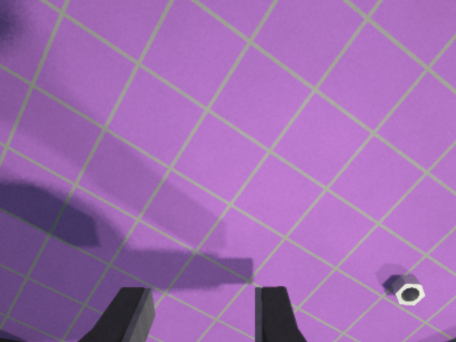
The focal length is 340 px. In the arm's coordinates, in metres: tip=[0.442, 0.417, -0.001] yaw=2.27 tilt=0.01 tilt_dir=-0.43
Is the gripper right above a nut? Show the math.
Nut: at (410, 295)
Spot straight below the gripper: (210, 270)
Gap right in the image: about 0.075 m
Gap up in the image: about -0.010 m
Image right, in the arm's axes = (cos(yaw), sin(yaw)) = (cos(2.27), sin(2.27)) = (-0.644, 0.765)
Image up, in the arm's axes = (-sin(yaw), cos(yaw)) = (-0.765, -0.644)
Move = gap right * image right + gap up * image up = 0.075 * (-0.644, 0.765) + (-0.010) * (-0.765, -0.644) = (-0.041, 0.064) m
New position = tip + move = (0.442, 0.417) + (-0.041, 0.064) = (0.401, 0.481) m
Distance to move = sqrt((-0.041)^2 + 0.064^2) = 0.076 m
Lined up (within 0.02 m)? 0.076 >= 0.02, so no
